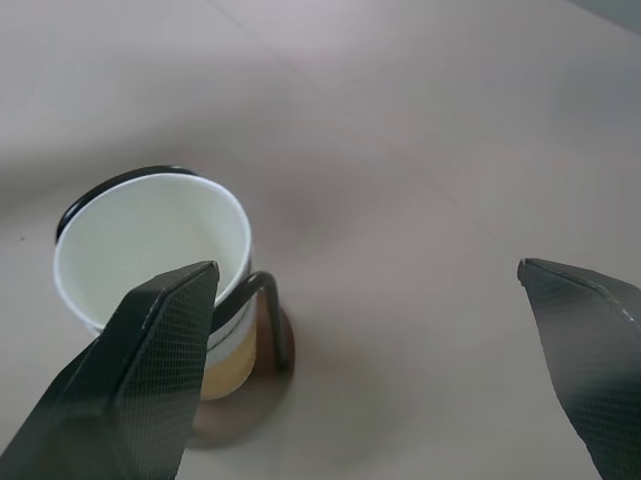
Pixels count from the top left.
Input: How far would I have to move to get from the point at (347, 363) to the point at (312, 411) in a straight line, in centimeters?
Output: 3.6
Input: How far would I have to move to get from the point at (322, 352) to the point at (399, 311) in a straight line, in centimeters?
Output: 5.9
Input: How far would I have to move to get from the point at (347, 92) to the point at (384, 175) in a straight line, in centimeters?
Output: 11.3
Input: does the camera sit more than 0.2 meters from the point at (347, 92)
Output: yes
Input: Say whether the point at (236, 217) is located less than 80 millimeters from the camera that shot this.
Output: no
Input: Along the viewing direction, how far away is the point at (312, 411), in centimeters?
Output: 25.7
